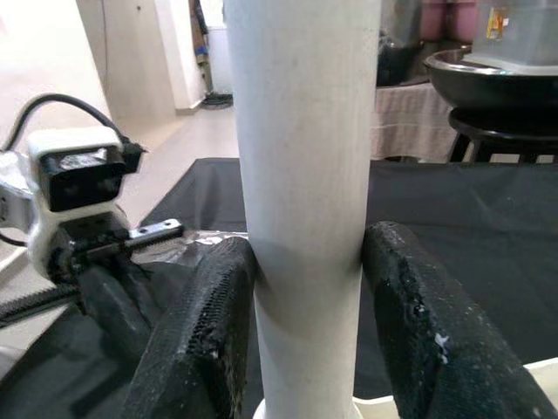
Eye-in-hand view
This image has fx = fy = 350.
Query: In this image, is the leg seen at column 305, row 175 over 0.04 meters away from the camera? Reply YES or NO. Answer "n/a" if you can't see it.
Result: YES
Query: How much distance separates the camera from the surface at column 320, row 55? (in metres) Use a full sentence.
Result: The distance from the camera to the surface at column 320, row 55 comes out to 0.069 meters.
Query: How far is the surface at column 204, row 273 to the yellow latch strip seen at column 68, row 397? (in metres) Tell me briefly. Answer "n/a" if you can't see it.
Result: n/a
